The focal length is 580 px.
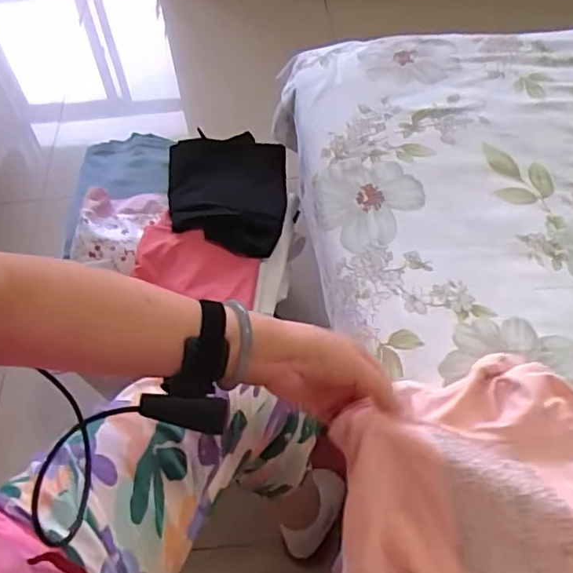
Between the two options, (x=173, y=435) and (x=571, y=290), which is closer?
(x=173, y=435)

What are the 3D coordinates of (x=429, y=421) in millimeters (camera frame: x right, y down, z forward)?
(126, 119, 534)

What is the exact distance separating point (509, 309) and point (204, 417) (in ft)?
1.178

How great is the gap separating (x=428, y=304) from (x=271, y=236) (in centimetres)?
30.7

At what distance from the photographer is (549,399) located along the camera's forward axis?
550 millimetres

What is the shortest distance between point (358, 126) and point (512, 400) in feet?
1.324

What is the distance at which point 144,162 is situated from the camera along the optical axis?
998 mm

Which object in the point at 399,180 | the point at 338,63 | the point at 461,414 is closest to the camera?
the point at 461,414

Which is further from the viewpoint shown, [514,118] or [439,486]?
[514,118]

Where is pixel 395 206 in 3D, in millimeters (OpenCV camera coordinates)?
(131, -99, 708)

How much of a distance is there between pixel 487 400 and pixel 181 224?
53.0cm

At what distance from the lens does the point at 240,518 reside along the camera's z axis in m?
0.983

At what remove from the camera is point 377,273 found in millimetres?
665

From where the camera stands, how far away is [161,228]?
0.908 meters

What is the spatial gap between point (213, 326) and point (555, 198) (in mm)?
492

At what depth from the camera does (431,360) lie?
606 millimetres

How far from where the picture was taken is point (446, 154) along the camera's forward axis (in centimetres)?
75.4

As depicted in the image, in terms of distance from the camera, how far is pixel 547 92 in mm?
821

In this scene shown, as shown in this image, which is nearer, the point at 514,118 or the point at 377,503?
the point at 377,503

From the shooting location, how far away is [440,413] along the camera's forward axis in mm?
545

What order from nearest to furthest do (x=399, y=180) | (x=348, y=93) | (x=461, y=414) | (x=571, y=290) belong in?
1. (x=461, y=414)
2. (x=571, y=290)
3. (x=399, y=180)
4. (x=348, y=93)

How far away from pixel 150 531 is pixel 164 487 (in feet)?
0.122

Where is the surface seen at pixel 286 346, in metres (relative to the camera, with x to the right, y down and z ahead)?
(-0.001, 0.047, 0.469)
